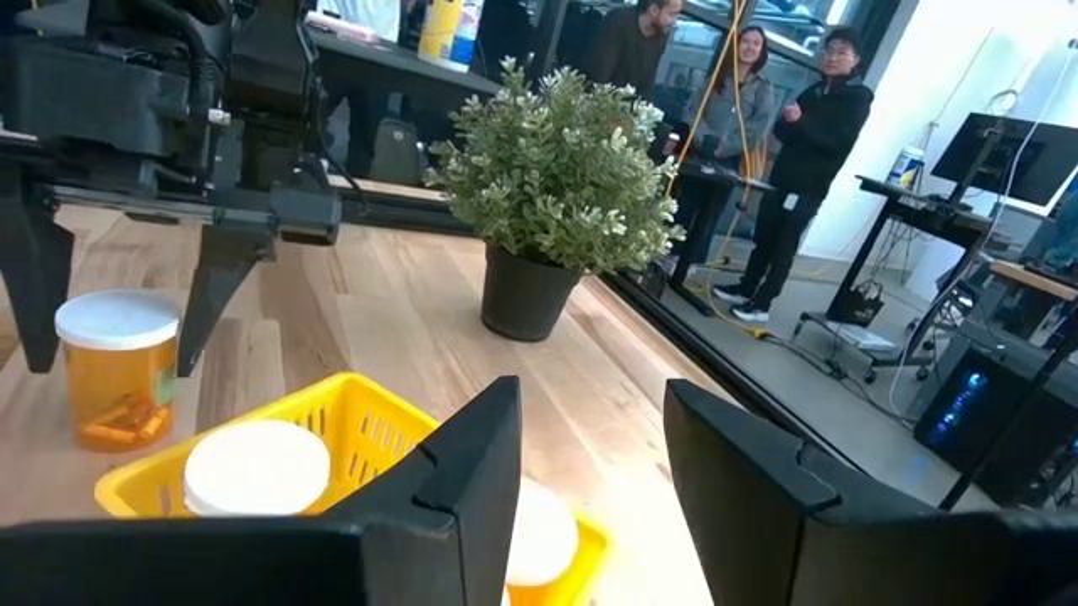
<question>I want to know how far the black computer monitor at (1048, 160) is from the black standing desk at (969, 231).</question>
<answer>43.4 centimetres</answer>
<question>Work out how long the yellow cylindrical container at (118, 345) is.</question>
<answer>7.5 centimetres, roughly.</answer>
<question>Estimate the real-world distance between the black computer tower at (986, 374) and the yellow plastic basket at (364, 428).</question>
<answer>About 280.8 centimetres, straight-line.</answer>
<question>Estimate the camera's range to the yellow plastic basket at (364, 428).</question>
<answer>26.2 centimetres from the camera.</answer>
